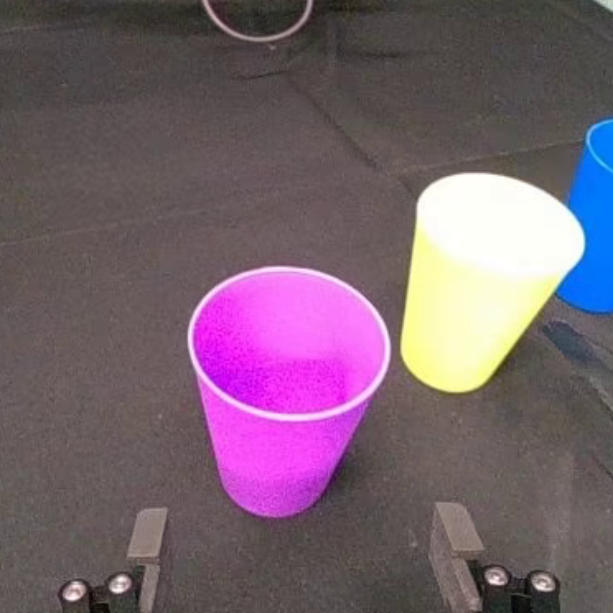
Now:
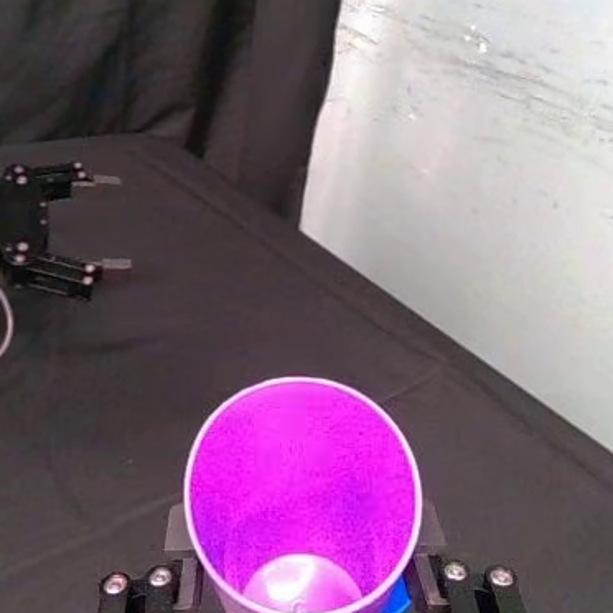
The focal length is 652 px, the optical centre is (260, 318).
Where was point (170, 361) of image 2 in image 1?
[440, 70]
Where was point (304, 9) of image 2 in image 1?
out of view
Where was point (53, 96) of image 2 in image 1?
out of view
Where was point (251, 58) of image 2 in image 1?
out of view
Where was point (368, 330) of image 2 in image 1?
out of view
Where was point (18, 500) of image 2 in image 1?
[311, 143]
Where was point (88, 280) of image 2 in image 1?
out of view
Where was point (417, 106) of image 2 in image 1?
out of view
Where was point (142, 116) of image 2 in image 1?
out of view
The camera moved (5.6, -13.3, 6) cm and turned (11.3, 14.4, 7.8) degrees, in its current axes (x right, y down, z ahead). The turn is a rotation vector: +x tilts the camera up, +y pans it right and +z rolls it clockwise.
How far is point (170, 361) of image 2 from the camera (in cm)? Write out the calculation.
Match in image 1: (440, 70)
Lens distortion: small
Corrected for the turn = (440, 70) rotated by (-11.3, -14.4, -7.8) degrees = (243, 205)
Shift in y = 205 - 361 = -156 px
Pixels from centre = 205 - 318 = -113 px
Depth = (focal length × move down - pixels from centre × move ahead) / shift = (652 × (-13.3) - (-113) × 6) / (-156) = (-8671.6 - (-678)) / (-156) = -7993.6 / (-156) = 51.2 cm
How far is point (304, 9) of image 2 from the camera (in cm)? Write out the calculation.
Match in image 1: out of view, so can't triangulate
Estimated depth ≈ 81.9 cm
